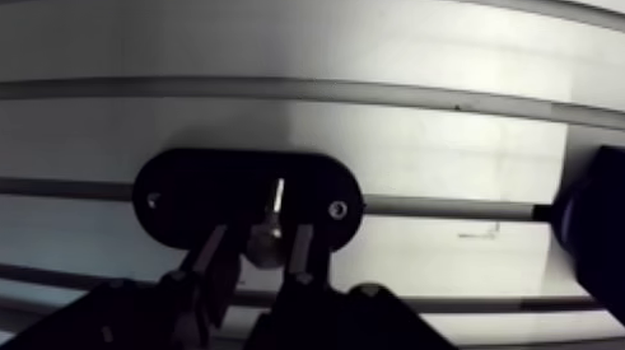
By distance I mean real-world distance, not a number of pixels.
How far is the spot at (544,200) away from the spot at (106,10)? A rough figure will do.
9 inches.

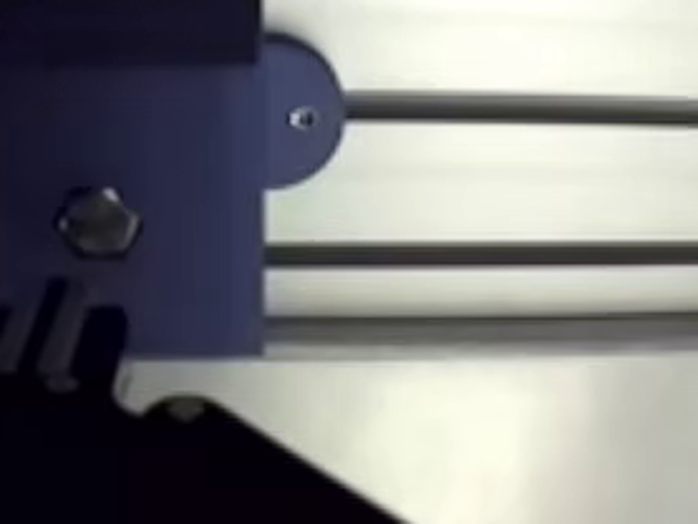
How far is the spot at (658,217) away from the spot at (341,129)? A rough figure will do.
4 inches.

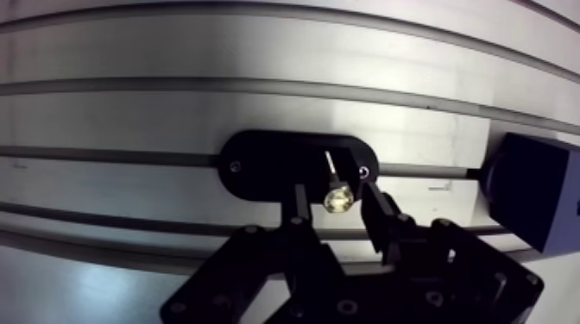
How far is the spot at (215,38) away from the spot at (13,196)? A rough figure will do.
8 inches.

